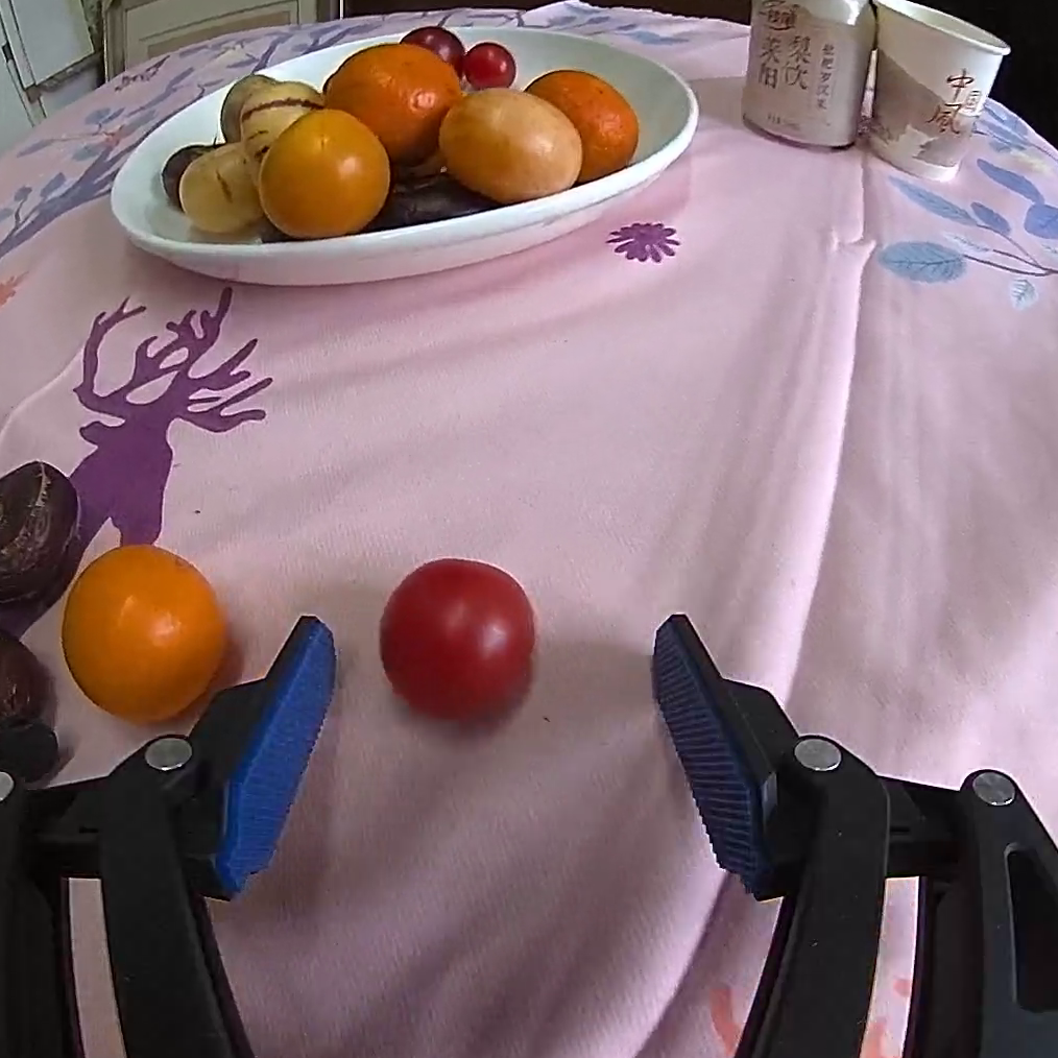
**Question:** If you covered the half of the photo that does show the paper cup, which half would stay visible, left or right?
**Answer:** Left.

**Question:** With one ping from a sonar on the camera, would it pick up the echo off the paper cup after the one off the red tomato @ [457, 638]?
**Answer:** Yes.

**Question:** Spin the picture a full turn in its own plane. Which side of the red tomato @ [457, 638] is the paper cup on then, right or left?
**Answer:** Right.

